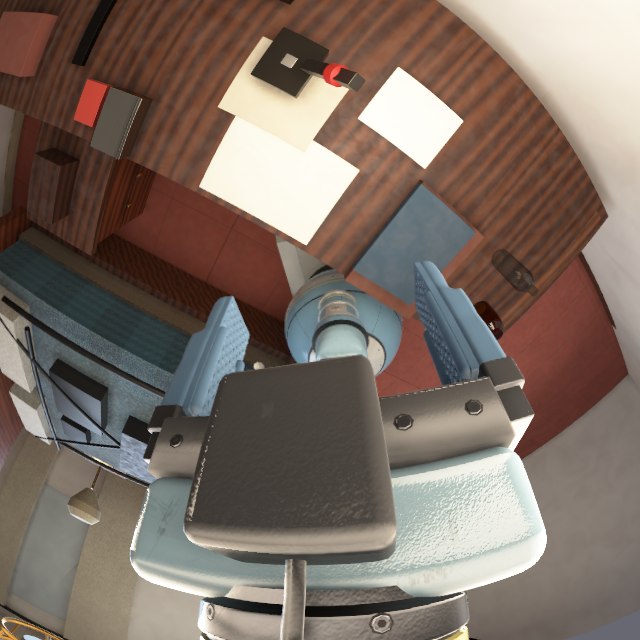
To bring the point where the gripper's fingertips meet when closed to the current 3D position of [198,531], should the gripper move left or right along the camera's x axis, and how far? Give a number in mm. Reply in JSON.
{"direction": "left", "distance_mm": 20}

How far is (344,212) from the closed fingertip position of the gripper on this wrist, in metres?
0.684

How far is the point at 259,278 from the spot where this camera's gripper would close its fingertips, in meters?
1.678

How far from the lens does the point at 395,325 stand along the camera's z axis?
1.187m

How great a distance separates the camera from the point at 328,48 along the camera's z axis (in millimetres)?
513

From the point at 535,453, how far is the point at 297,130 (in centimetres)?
494.9

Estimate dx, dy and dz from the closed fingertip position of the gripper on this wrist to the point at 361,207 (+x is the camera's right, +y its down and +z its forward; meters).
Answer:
(0.109, -0.295, 0.611)

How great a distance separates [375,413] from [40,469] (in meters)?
4.522

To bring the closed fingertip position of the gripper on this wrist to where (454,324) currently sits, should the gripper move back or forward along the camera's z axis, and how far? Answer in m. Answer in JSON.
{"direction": "back", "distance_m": 0.056}

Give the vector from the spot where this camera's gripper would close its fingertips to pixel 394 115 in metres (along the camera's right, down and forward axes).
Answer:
(0.181, -0.495, 0.448)

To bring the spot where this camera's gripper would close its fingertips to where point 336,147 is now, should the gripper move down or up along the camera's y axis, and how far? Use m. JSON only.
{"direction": "up", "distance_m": 0.426}

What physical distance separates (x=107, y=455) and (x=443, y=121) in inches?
115.21

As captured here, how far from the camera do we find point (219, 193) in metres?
0.736

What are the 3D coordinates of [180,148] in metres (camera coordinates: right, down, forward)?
(-0.375, -0.461, 0.654)

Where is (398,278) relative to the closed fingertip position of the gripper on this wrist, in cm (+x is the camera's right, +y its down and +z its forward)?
(22.2, -10.8, 67.5)

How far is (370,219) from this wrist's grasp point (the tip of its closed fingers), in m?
0.699

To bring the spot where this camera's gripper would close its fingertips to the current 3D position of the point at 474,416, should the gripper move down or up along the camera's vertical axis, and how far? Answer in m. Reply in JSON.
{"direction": "down", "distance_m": 0.033}

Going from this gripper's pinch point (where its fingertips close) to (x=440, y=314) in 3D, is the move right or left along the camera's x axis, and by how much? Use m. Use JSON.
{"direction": "right", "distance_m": 0.043}

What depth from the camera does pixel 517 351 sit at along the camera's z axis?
2157 mm

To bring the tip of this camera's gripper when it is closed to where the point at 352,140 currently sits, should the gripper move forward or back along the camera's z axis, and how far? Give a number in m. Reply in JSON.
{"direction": "forward", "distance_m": 0.502}
